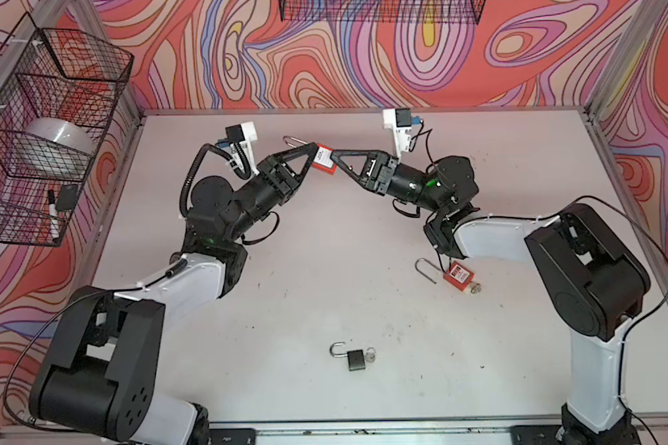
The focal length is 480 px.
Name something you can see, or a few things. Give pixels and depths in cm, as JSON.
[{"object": "small black padlock", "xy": [357, 360], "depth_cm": 83.1}, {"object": "white tape roll", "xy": [48, 143], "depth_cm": 70.3}]
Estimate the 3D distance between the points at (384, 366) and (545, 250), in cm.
43.4
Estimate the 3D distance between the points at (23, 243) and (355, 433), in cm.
58.6
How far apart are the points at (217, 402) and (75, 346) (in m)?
0.451
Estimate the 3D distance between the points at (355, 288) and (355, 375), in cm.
16.1
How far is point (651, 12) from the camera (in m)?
1.048
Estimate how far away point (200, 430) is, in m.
0.657
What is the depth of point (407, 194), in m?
0.776
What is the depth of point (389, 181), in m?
0.748
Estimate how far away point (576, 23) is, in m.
1.108
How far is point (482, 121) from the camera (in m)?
1.267
